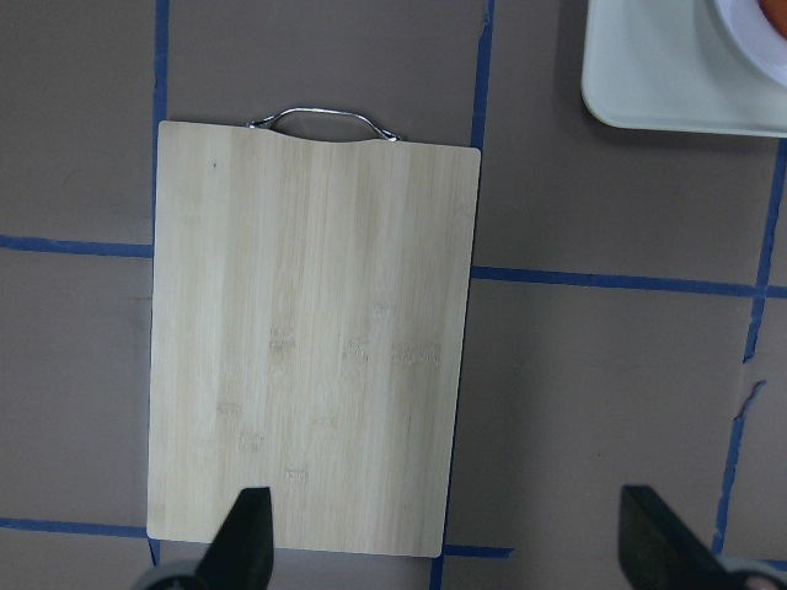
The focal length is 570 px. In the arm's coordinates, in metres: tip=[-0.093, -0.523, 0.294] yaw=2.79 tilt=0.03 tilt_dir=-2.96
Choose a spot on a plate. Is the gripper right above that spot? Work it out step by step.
Plate: at (750, 30)
Spot straight below the gripper: (405, 335)
Error right in the picture ≈ 0.265 m
Error up in the picture ≈ 0.225 m
Picture right, in the arm's axes = (cos(yaw), sin(yaw)) = (cos(2.79), sin(2.79)) = (-0.939, 0.344)
Picture up, in the arm's axes = (-sin(yaw), cos(yaw)) = (-0.344, -0.939)
Move = error right · picture right + error up · picture up = 0.265 · (-0.939, 0.344) + 0.225 · (-0.344, -0.939) = (-0.326, -0.120) m
New position = tip + move = (-0.093, -0.523) + (-0.326, -0.120) = (-0.419, -0.643) m
Distance to move = √((-0.326)² + (-0.120)²) = 0.347 m
Lined up (within 0.02 m)? 0.347 ≥ 0.02, so no
